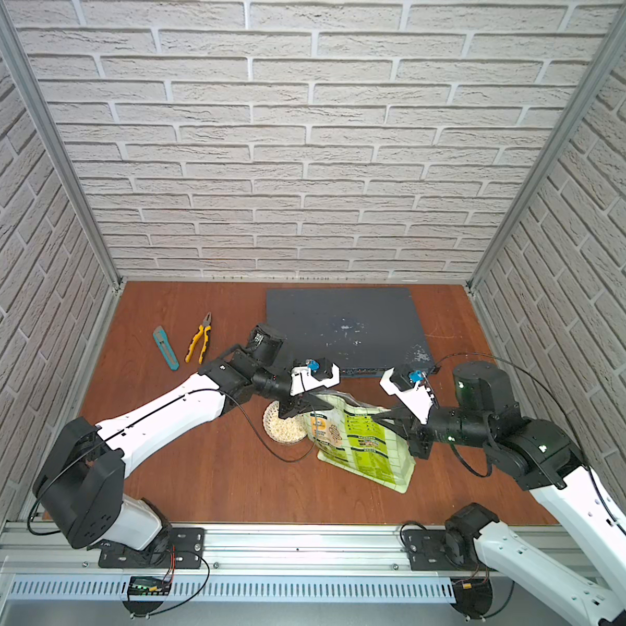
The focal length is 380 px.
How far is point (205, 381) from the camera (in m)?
0.580
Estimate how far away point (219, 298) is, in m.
1.191
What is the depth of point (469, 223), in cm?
109.5
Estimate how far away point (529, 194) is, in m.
0.988
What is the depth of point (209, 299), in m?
1.185
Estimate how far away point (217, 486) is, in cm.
83.7
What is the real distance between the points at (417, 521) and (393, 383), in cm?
39.7
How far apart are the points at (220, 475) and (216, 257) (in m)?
0.655
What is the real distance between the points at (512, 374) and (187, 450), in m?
0.918
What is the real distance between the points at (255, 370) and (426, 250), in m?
0.808
